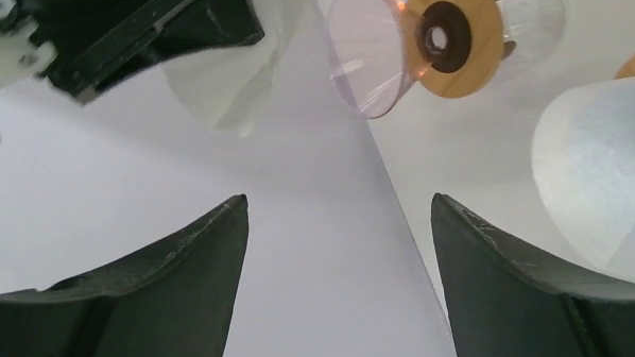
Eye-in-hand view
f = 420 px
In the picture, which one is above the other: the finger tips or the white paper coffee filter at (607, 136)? the white paper coffee filter at (607, 136)
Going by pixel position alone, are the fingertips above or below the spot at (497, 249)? above
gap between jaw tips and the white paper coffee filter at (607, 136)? 18 centimeters
